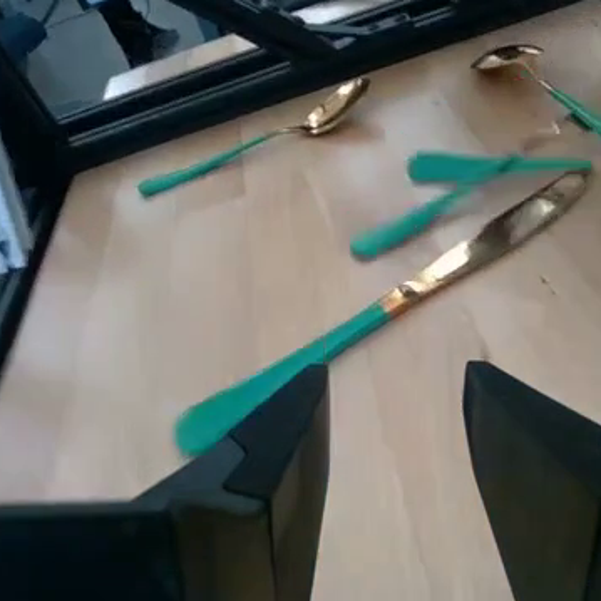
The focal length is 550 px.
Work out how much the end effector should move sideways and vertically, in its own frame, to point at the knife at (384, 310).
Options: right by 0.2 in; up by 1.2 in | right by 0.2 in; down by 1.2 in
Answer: right by 0.2 in; down by 1.2 in
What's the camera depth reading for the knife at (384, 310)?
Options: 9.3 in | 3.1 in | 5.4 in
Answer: 9.3 in
